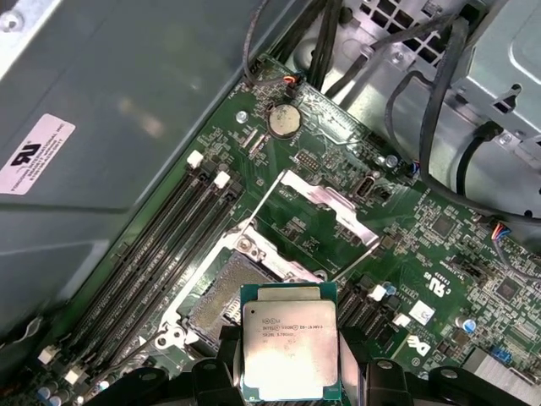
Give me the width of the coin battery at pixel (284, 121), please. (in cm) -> 2.2
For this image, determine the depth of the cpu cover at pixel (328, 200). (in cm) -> 21.4
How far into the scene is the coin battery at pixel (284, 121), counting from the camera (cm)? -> 21.1
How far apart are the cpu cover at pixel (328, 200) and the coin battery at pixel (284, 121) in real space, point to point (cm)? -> 5.8
